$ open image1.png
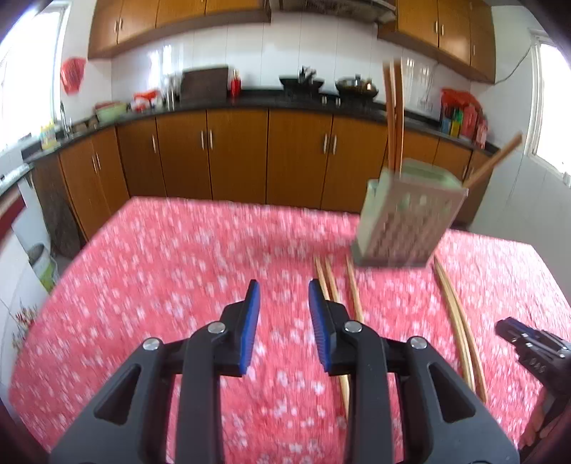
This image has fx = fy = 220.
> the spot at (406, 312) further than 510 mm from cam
No
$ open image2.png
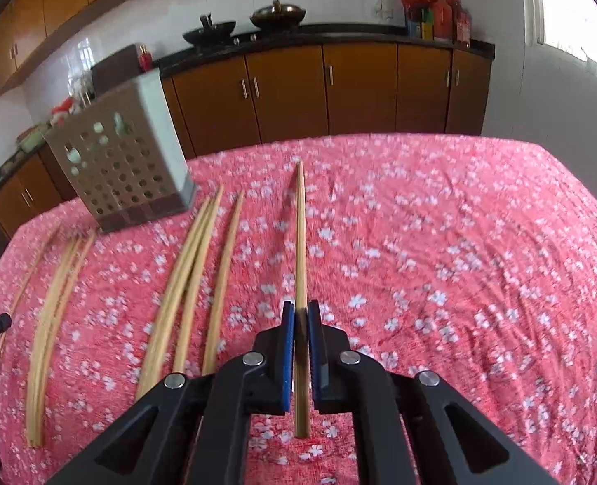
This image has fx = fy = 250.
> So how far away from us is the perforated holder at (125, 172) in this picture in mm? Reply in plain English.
193 mm or so.
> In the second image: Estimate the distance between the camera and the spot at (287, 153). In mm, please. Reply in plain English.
299 mm from the camera.
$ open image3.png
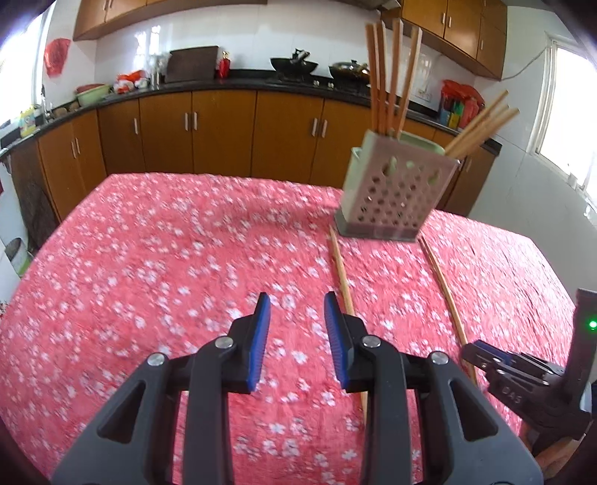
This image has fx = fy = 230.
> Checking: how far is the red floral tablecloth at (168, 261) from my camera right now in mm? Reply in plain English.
Depth: 218 mm.
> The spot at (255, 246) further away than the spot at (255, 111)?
No
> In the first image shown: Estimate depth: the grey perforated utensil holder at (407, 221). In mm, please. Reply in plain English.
That's 239 mm.
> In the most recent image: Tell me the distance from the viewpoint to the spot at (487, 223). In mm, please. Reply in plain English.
I'd say 1437 mm.
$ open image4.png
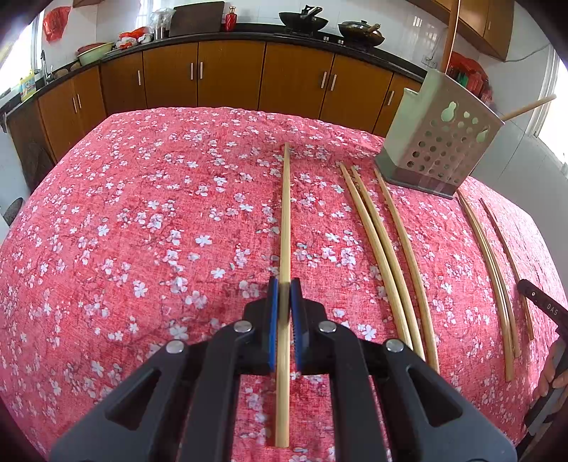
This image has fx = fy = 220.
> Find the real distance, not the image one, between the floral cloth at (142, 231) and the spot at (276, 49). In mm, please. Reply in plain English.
It comes to 1202 mm.
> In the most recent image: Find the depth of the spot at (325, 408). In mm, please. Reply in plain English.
About 85 mm.
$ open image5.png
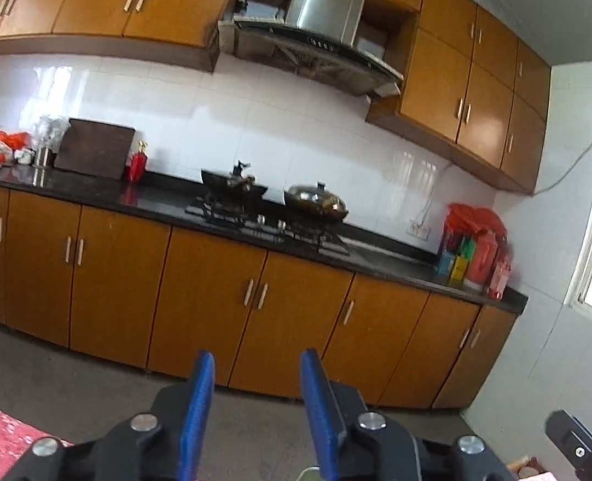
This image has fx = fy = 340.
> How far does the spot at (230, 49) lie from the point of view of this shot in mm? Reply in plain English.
The depth is 1489 mm.
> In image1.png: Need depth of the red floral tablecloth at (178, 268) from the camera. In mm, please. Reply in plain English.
263 mm, roughly.
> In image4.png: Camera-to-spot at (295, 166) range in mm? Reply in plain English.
That's 211 mm.
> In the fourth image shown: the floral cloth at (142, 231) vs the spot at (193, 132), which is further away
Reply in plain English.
The spot at (193, 132) lies farther out.
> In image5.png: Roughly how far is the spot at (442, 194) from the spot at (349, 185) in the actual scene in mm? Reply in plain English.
Around 654 mm.
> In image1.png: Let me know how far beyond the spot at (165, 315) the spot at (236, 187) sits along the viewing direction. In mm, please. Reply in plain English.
I'd say 1208 mm.
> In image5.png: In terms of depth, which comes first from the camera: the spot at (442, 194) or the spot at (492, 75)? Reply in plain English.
The spot at (492, 75) sits closer.
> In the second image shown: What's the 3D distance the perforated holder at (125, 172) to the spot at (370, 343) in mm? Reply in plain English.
I get 247 mm.
